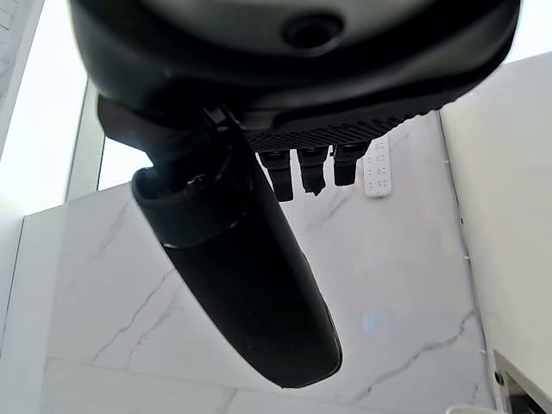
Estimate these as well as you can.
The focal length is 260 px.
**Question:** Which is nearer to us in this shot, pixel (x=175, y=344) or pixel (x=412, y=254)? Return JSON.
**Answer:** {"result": "pixel (x=412, y=254)"}

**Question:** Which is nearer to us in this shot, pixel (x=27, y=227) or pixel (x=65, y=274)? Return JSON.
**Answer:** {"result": "pixel (x=65, y=274)"}

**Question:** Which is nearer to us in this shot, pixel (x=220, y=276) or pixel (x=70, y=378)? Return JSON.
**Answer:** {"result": "pixel (x=220, y=276)"}

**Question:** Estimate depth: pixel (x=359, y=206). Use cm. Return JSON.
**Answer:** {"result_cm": 76.0}

